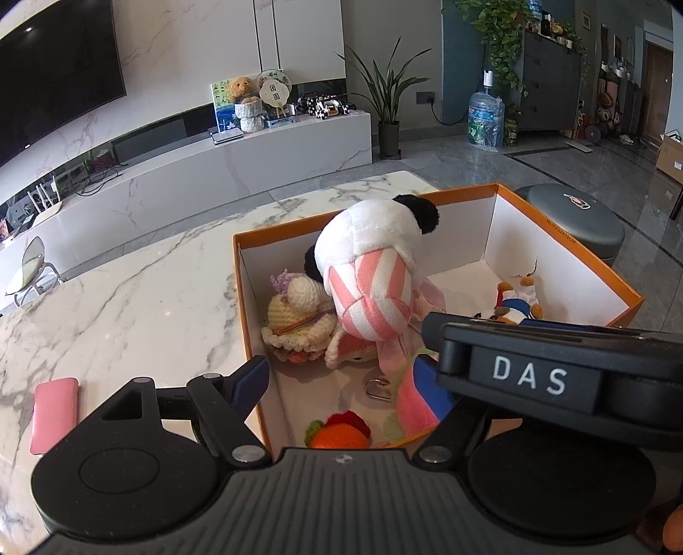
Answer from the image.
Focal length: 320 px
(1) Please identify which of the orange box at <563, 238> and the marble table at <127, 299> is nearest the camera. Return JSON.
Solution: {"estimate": "orange box"}
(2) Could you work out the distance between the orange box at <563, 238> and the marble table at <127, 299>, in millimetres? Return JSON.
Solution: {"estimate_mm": 535}
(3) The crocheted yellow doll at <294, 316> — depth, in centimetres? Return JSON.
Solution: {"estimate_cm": 25.9}
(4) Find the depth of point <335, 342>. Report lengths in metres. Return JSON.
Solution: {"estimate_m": 0.214}
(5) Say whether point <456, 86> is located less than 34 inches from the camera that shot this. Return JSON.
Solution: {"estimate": false}
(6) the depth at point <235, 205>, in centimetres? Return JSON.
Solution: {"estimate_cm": 143.1}
